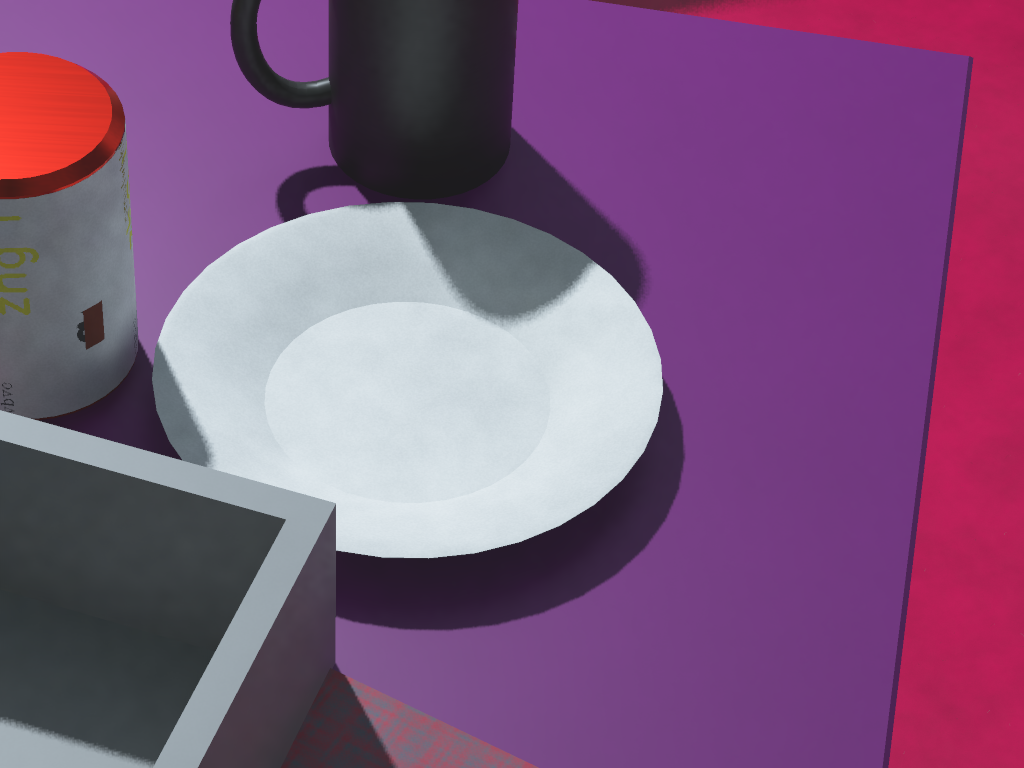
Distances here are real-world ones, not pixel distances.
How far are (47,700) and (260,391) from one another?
0.499 ft

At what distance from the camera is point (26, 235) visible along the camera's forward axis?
3.227 ft

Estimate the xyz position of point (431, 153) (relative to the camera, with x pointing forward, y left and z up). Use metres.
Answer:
(1.125, 0.030, 0.086)

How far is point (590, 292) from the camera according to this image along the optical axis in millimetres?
1084

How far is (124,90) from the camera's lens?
3.869ft

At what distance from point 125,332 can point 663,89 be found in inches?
10.35

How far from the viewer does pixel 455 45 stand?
1.092m

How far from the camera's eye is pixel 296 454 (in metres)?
1.037

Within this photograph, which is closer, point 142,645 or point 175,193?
point 142,645

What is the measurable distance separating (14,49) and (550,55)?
0.212 m

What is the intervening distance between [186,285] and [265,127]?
94 mm

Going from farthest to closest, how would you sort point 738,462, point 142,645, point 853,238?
1. point 853,238
2. point 738,462
3. point 142,645

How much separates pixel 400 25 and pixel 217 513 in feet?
0.774

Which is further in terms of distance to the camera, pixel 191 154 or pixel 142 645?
pixel 191 154

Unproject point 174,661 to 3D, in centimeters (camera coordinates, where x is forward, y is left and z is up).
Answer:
(97.0, 10.8, -8.9)

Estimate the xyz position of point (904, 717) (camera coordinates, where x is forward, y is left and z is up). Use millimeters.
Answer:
(2040, -265, -225)

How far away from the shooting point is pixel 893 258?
1128 mm

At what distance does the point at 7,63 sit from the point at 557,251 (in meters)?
0.212

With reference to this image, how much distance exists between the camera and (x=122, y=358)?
1.051 meters

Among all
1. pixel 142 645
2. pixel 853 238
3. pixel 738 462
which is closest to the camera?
pixel 142 645

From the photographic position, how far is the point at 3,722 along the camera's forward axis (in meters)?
0.949

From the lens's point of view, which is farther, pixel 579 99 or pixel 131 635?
pixel 579 99

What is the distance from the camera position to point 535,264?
3.594 feet
